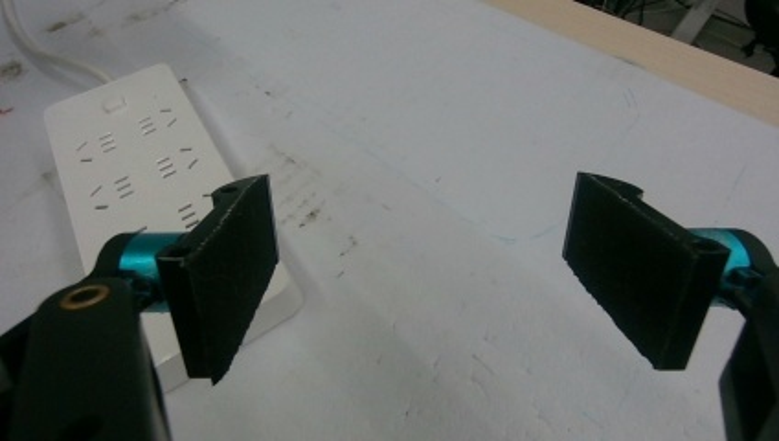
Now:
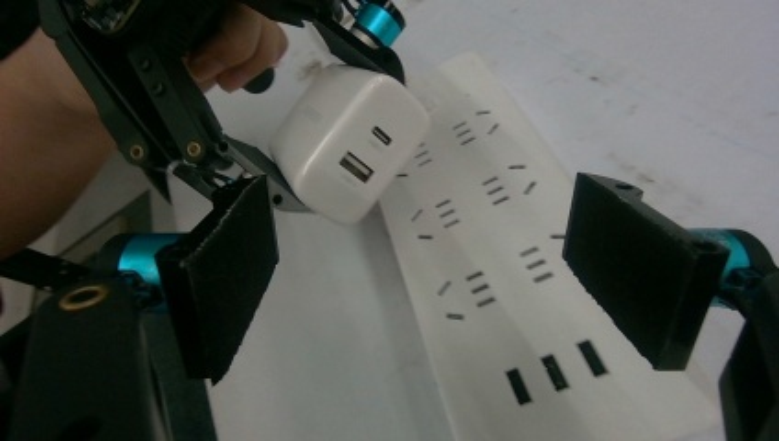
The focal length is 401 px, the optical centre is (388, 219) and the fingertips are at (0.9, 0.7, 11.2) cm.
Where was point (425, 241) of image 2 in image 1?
[100, 212]
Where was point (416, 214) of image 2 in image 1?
[95, 190]
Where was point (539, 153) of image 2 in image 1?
[203, 139]
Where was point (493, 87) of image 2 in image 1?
[176, 91]
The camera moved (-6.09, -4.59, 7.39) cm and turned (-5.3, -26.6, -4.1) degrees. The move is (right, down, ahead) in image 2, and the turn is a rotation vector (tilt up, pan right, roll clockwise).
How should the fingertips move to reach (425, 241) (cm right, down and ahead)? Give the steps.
Match in image 1: (100, 212)
Lens distortion: small
Corrected for the turn = (100, 212) rotated by (5.3, 26.6, 4.1) degrees = (325, 168)
Disparity in x = 325 - 425 = -100 px
Pixels from centre = 325 - 388 = -63 px
Depth = (focal length · move right - pixels from centre · move ahead) / disparity = (401 · (-6.09) - (-63) · 7.39) / (-100) = (-2442.09 - (-465.57)) / (-100) = -1976.52 / (-100) = 19.8 cm
Right of the camera = (x - centre x) · depth / focal length = (425 - 388) · 19.8 / 401 = 1.8 cm
Down from the camera = (y - centre y) · depth / focal length = (241 - 219) · 19.8 / 401 = 1.1 cm
Offset = (right, down, depth) - fingertips = (1.8, 1.1, 19.8) - (0.9, 0.7, 11.2) = (0.9, 0.4, 8.6) cm
Is that point where the fingertips would close? no
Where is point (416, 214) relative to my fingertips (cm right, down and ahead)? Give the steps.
Match in image 1: (95, 190)
Lens distortion: small
Corrected for the turn = (95, 190) rotated by (5.3, 26.6, 4.1) degrees = (322, 149)
Disparity in x = 322 - 416 = -94 px
Pixels from centre = 322 - 388 = -66 px
Depth = (focal length · move right - pixels from centre · move ahead) / disparity = (401 · (-6.09) - (-66) · 7.39) / (-94) = (-2442.09 - (-487.74)) / (-94) = -1954.35 / (-94) = 20.8 cm
Right of the camera = (x - centre x) · depth / focal length = (416 - 388) · 20.8 / 401 = 1.5 cm
Down from the camera = (y - centre y) · depth / focal length = (214 - 219) · 20.8 / 401 = -0.3 cm
Offset = (right, down, depth) - fingertips = (1.5, -0.3, 20.8) - (0.9, 0.7, 11.2) = (0.6, -1.0, 9.6) cm
Is that point where the fingertips would close? no
